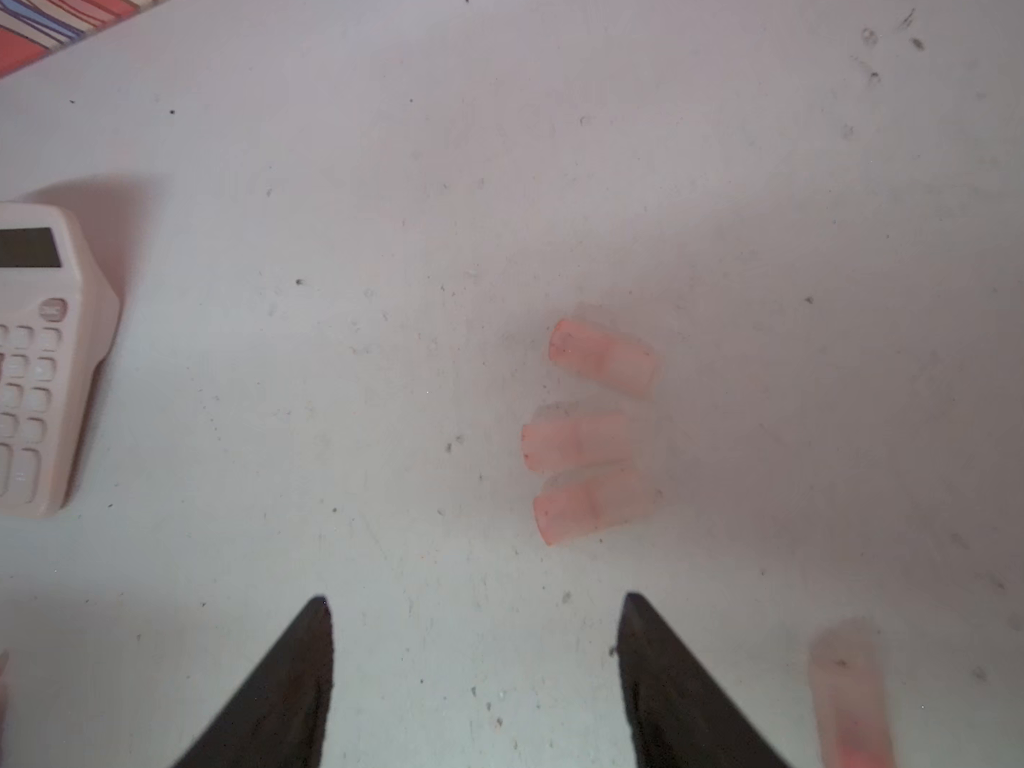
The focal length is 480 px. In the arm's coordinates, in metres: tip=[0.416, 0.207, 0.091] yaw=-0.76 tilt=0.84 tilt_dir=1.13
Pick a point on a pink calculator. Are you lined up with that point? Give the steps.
Pink calculator: pixel (9, 358)
Spot straight below the gripper: (536, 575)
Gap right in the image ≈ -0.262 m
Gap up in the image ≈ 0.091 m
Image right, in the arm's axes = (cos(yaw), sin(yaw)) = (cos(-0.76), sin(-0.76)) = (0.725, -0.689)
Image up, in the arm's axes = (-sin(yaw), cos(yaw)) = (0.689, 0.725)
Move = gap right × image right + gap up × image up = -0.262 × (0.725, -0.689) + 0.091 × (0.689, 0.725) = (-0.127, 0.246) m
New position = tip + move = (0.416, 0.207) + (-0.127, 0.246) = (0.289, 0.453) m
Length of the move = √((-0.127)² + 0.246²) = 0.277 m
Lined up (within 0.02 m)? 0.277 ≥ 0.02, so no
